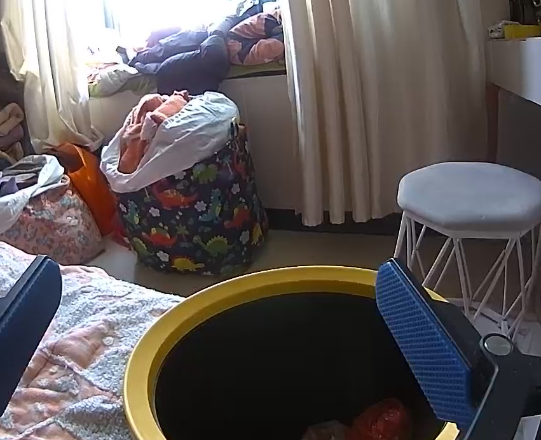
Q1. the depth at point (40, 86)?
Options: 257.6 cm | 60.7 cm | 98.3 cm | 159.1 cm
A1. 159.1 cm

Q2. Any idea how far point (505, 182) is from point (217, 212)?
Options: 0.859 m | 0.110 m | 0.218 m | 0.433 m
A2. 0.859 m

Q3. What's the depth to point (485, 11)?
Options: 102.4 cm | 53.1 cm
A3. 102.4 cm

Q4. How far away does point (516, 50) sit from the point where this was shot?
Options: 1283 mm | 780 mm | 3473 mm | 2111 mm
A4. 780 mm

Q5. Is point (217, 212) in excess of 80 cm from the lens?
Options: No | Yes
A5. Yes

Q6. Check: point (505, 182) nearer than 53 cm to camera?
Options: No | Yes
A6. No

